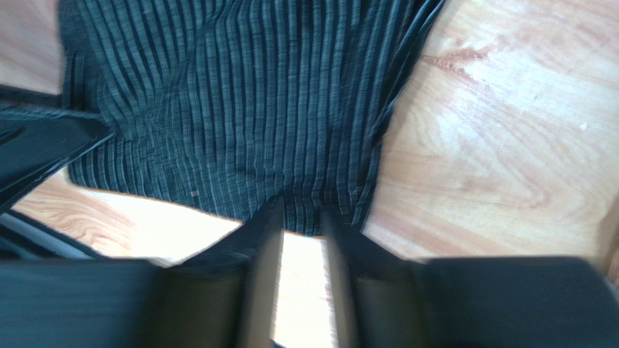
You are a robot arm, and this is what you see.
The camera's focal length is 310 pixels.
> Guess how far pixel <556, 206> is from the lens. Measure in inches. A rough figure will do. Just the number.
5
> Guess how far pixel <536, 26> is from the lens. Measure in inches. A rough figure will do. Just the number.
4
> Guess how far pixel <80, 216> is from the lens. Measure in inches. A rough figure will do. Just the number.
9
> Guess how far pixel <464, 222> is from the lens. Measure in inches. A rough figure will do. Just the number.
6
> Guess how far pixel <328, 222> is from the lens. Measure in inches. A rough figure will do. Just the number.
5
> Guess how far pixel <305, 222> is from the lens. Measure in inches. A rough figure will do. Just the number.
6
